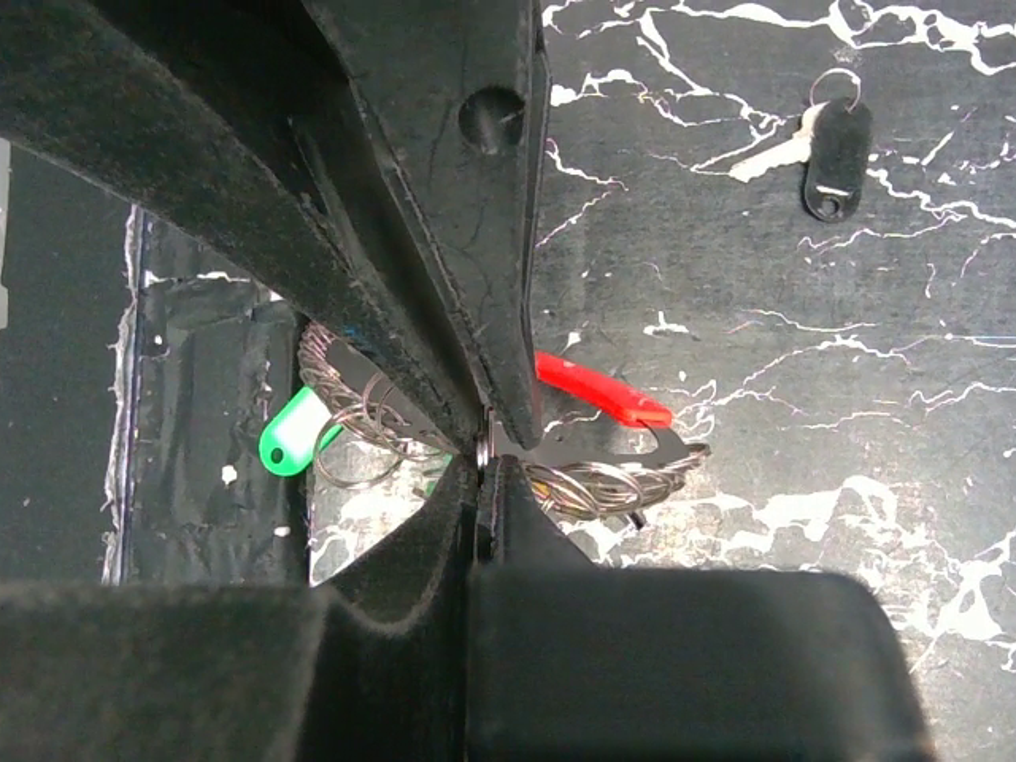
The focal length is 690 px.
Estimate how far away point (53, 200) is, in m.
0.271
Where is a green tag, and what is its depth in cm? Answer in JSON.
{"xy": [297, 424], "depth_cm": 25.4}
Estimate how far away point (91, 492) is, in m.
0.258
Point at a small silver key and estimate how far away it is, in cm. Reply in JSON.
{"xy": [783, 154], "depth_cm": 26.4}
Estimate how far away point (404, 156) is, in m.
0.081
